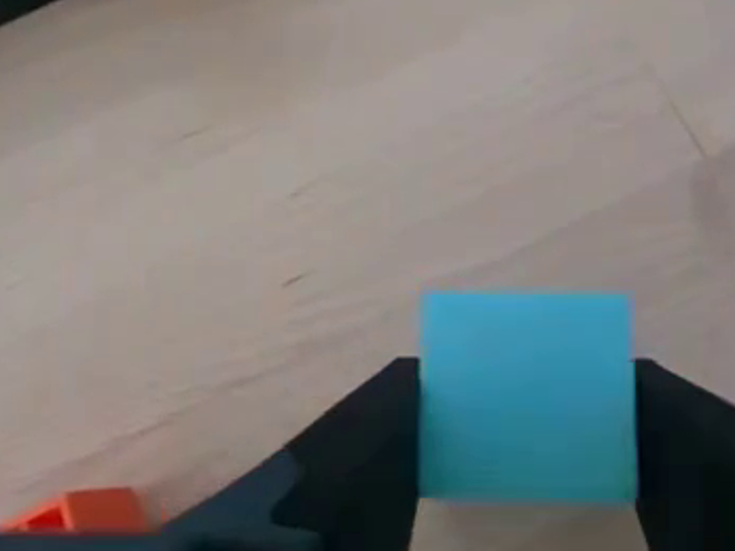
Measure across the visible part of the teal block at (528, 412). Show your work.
True size ≈ 2.8 cm
Opposite edges: (528, 295), (528, 501)
Size in the image = 501 − 295 = 206 px
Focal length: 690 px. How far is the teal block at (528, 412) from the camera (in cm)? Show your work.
Distance from the camera = focal length × true size ÷ size in the image = 690 × 2.8 ÷ 206 = 9.4 cm
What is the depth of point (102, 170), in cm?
14.3
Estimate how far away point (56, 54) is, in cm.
15.1
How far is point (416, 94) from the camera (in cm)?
14.0
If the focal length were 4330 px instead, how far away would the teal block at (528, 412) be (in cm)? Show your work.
Distance from the camera = focal length × true size ÷ size in the image = 4330 × 2.8 ÷ 206 = 58.9 cm
